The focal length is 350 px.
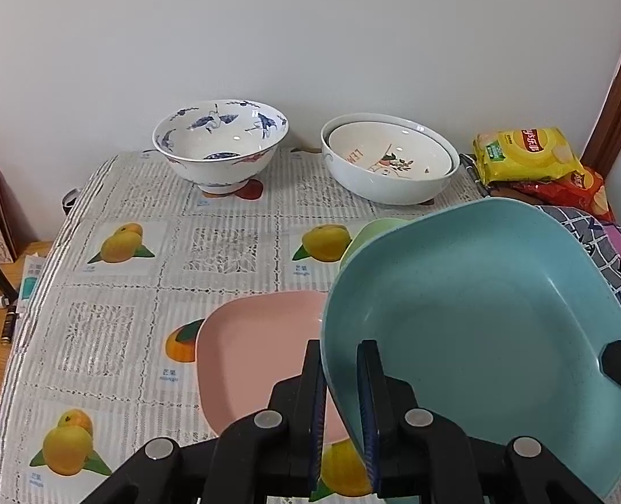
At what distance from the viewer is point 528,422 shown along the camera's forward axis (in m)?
0.12

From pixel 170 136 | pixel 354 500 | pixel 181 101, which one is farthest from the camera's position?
pixel 181 101

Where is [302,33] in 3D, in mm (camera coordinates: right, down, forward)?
(-18, -323, 450)

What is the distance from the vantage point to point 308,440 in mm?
74

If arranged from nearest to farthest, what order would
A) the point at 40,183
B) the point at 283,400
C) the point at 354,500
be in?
1. the point at 283,400
2. the point at 354,500
3. the point at 40,183

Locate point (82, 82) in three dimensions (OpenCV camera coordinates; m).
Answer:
(-0.381, -0.279, 0.444)

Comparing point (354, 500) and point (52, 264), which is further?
point (52, 264)

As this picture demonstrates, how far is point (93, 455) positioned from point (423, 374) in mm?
271

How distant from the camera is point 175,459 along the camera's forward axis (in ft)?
0.21

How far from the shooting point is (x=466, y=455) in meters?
0.06

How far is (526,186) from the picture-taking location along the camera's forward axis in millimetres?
505

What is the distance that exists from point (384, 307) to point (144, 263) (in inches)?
12.26

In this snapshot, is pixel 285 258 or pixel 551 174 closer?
pixel 285 258

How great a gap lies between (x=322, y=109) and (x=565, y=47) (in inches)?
19.02

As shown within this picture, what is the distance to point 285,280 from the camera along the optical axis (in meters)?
0.37

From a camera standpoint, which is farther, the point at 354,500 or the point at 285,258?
the point at 285,258

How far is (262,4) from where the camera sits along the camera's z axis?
16.26 inches

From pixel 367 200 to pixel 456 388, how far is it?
1.212 feet

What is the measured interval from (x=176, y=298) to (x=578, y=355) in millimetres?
338

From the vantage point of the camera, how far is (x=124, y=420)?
0.804 feet

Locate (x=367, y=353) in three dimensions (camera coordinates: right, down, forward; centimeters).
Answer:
(1.8, 3.2, 10.8)

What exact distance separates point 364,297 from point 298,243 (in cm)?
26.2

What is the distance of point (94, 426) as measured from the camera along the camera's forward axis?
235mm
